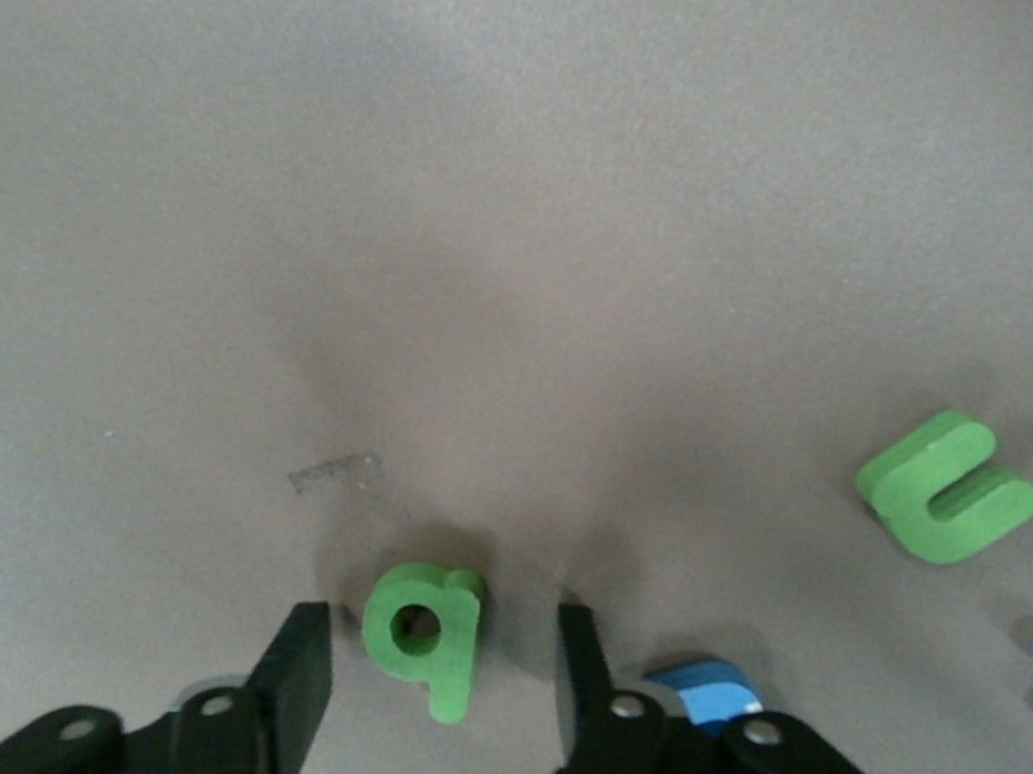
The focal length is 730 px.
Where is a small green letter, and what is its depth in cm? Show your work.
Pixel: (423, 608)
Endpoints: (363, 634), (477, 648)
Size in pixels = sqrt((477 - 363)**2 + (648 - 634)**2) = 115 px
Actual size ~ 2.4 cm
Distance from the camera = focal length * actual size / size in pixels = 730 * 2.4 / 115 = 15.2 cm
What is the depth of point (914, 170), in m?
0.129
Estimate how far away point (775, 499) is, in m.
0.145
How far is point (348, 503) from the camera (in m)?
0.153
